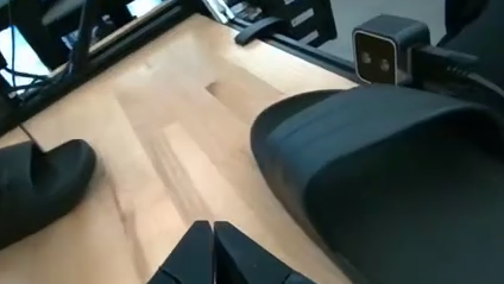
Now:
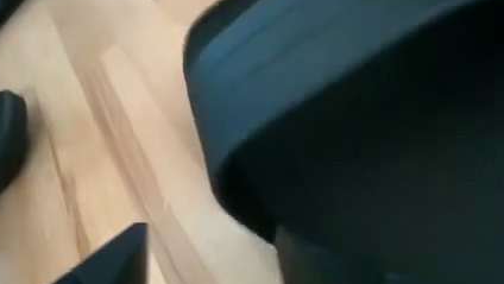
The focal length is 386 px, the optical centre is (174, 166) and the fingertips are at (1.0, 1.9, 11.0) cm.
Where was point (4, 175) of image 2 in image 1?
[66, 205]
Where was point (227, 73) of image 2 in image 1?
[300, 137]
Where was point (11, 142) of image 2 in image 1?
[80, 178]
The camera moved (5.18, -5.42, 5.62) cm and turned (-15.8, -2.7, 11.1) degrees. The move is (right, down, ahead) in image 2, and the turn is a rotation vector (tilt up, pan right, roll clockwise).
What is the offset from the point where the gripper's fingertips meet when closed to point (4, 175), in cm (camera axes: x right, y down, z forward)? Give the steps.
In image 1: (66, 205)
Lens distortion: small
Without the rotation = (66, 205) rotated by (15.8, 2.7, -11.1) degrees = (84, 117)
Shift in x = 84 - 4 = 80 px
Pixels from centre = 84 - 174 = -90 px
Depth = (focal length * move right - pixels from centre * move ahead) / shift = (386 * 5.18 - (-90) * 5.62) / 80 = (1999.48 - (-505.8)) / 80 = 2505.28 / 80 = 31.3 cm
Right of the camera = (x - centre x) * depth / focal length = (4 - 174) * 31.3 / 386 = -13.8 cm
Down from the camera = (y - centre y) * depth / focal length = (175 - 166) * 31.3 / 386 = 0.7 cm
Offset = (right, down, depth) - fingertips = (-13.8, 0.7, 31.3) - (1.0, 1.9, 11.0) = (-14.8, -1.2, 20.3) cm
Between the fingers? no
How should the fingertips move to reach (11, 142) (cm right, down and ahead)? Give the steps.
In image 1: (80, 178)
Lens distortion: small
Without the rotation = (80, 178) rotated by (15.8, 2.7, -11.1) degrees = (91, 87)
Shift in x = 91 - 11 = 80 px
Pixels from centre = 91 - 174 = -83 px
Depth = (focal length * move right - pixels from centre * move ahead) / shift = (386 * 5.18 - (-83) * 5.62) / 80 = (1999.48 - (-466.46)) / 80 = 2465.94 / 80 = 30.8 cm
Right of the camera = (x - centre x) * depth / focal length = (11 - 174) * 30.8 / 386 = -13.0 cm
Down from the camera = (y - centre y) * depth / focal length = (142 - 166) * 30.8 / 386 = -1.9 cm
Offset = (right, down, depth) - fingertips = (-13.0, -1.9, 30.8) - (1.0, 1.9, 11.0) = (-14.0, -3.8, 19.8) cm
Between the fingers? no
